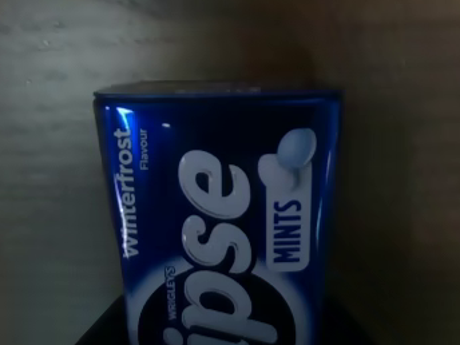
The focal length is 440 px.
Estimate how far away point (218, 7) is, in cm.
8.5
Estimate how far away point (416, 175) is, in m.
0.09
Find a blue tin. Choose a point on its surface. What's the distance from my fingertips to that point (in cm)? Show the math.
Where the fingertips would meet: pixel (238, 298), depth ≈ 9.9 cm
Blue tin: pixel (218, 252), depth ≈ 6.2 cm
Ahead = object depth - fingertip depth = 6.2 - 9.9 = -3.7 cm
Right of the fingertips ≈ -0.3 cm
Down from the fingertips ≈ -1.8 cm
Distance = √(ahead² + right² + down²) = √((-3.7)² + (-0.3)² + (-1.8)²) = 4.1 cm
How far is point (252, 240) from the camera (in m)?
0.06
